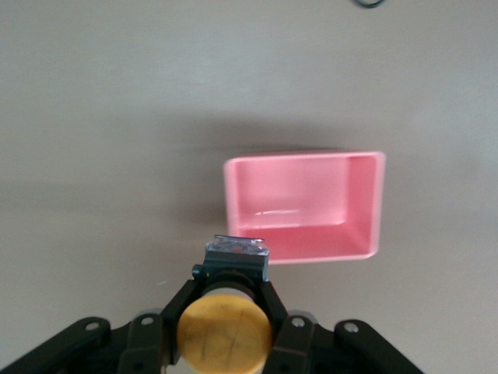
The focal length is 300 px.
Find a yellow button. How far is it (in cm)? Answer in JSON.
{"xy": [224, 333], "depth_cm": 12.4}
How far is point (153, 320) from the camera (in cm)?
11.6
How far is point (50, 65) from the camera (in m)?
0.31
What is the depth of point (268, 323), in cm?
12.2
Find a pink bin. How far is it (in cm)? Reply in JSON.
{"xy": [311, 204], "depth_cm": 36.1}
